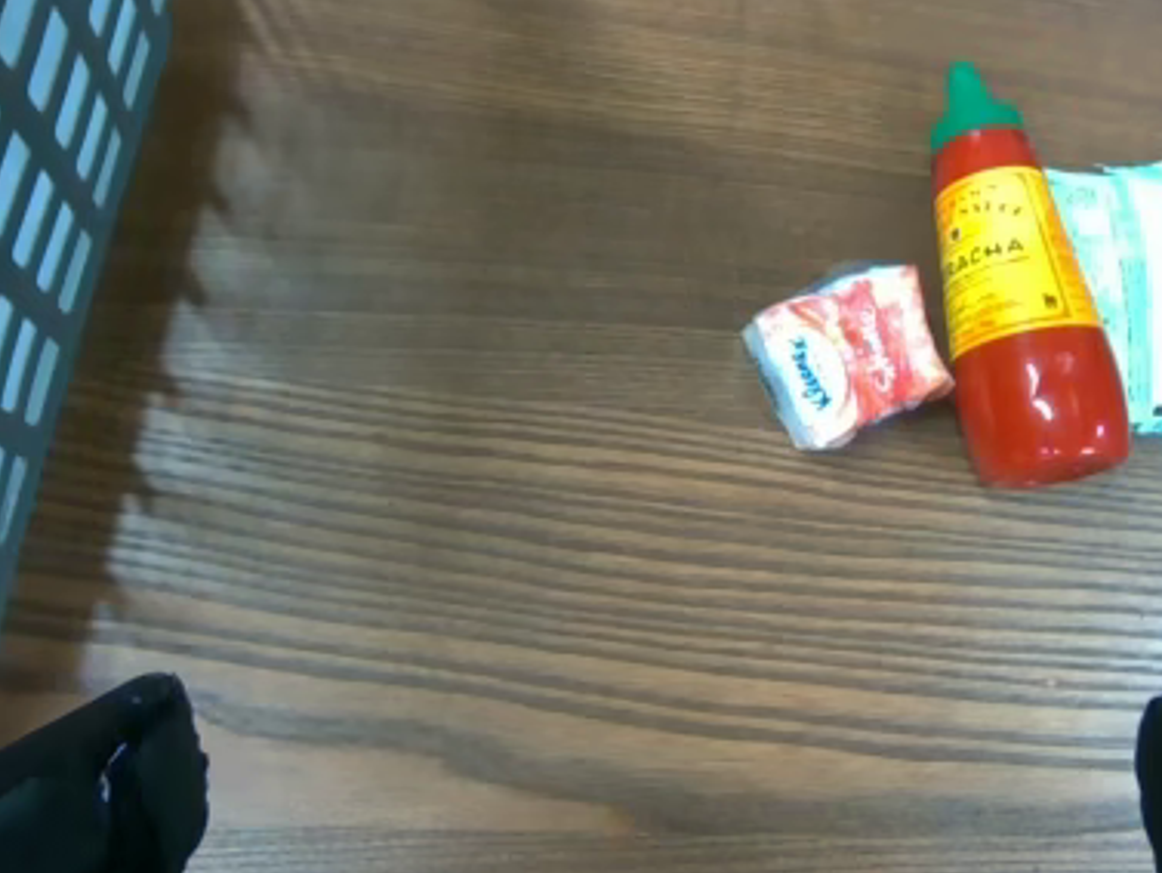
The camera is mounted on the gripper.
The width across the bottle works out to 50 mm.
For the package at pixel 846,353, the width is 66 mm.
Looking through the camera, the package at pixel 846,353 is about 376 mm away.
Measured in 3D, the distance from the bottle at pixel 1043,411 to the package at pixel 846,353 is 74 mm.
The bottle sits 359 mm from the camera.
